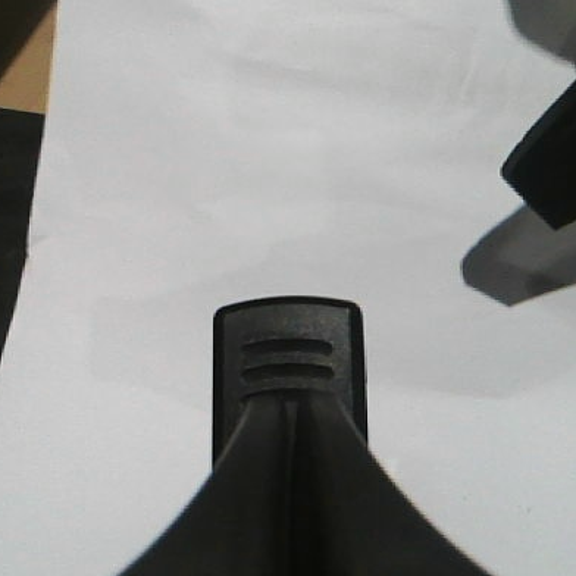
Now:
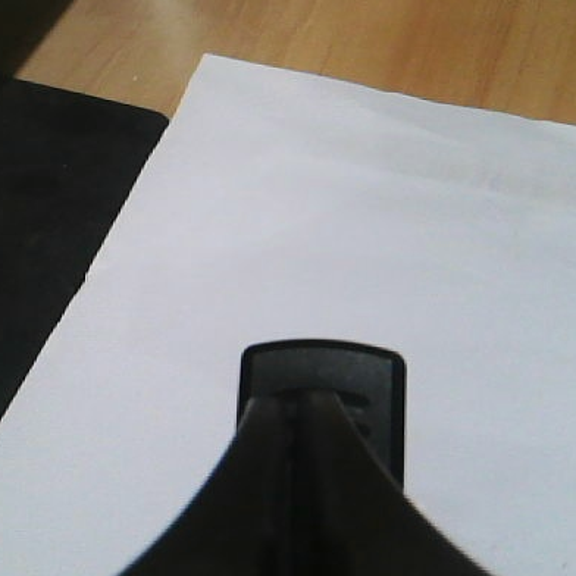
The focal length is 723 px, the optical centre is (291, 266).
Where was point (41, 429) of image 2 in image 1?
[31, 428]
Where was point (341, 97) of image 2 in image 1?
[295, 102]
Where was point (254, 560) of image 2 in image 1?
on the gripper
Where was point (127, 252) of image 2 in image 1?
[101, 258]
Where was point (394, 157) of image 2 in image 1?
[348, 153]
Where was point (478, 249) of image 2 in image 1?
[431, 229]
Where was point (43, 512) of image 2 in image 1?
[37, 504]
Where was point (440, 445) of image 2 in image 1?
[407, 409]
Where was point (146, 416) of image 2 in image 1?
[130, 407]
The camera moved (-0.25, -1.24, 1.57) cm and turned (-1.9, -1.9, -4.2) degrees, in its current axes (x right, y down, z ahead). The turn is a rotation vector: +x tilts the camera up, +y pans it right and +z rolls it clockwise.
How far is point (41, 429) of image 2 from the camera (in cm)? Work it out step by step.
In image 1: (31, 428)
Lens distortion: small
With the camera's turn undone = (31, 428) rotated by (1.9, 1.9, 4.2) degrees = (49, 383)
Disparity in y = 383 - 429 = -46 px
Pixels from centre = 383 - 266 = 117 px
Depth = (focal length * move down - pixels from centre * move ahead) / disparity = (723 * (-1.24) - 117 * 1.57) / (-46) = (-896.52 - 183.69) / (-46) = -1080.21 / (-46) = 23.5 cm
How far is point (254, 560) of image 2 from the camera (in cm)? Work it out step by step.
In image 1: it moves with the camera, so can't triangulate
Depth by eye: about 7.0 cm
